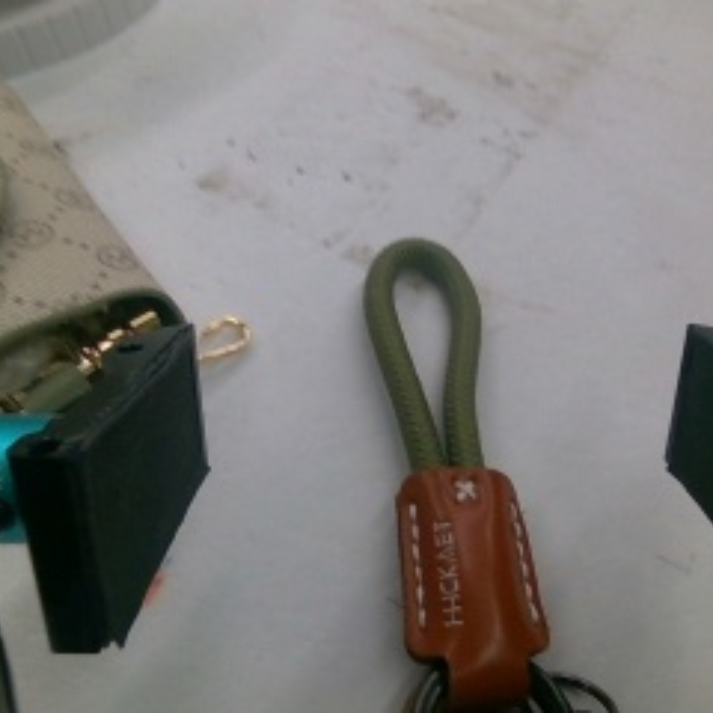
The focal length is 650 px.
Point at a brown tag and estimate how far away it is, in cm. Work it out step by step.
Pixel: (470, 580)
Endpoints: (405, 592), (535, 583)
Apparent span = √((535 - 405)² + (592 - 583)²) = 130 px
Physical span ≈ 2.2 cm
Distance from the camera = focal length · physical span / apparent span = 650 · 2.2 / 130 = 11.0 cm
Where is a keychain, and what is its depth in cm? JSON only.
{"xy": [479, 634], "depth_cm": 10.2}
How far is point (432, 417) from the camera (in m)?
0.14
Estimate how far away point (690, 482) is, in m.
0.10
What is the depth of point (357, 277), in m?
0.17
